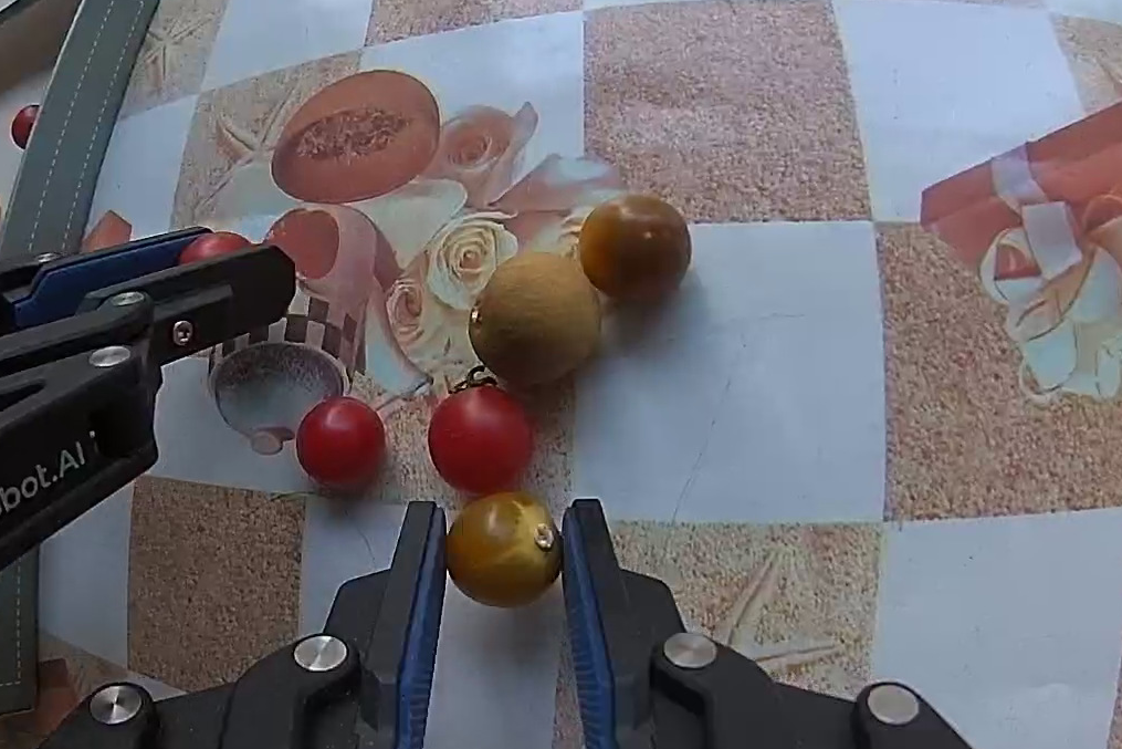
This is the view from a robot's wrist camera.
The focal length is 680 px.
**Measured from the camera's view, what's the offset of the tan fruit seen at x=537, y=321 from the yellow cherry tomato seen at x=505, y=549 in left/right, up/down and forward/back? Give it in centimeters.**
right by 0.6; up by 4.0; forward by 1.2

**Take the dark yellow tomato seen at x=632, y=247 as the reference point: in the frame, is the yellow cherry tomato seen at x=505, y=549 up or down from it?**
down

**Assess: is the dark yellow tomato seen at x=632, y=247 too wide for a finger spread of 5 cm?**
nope

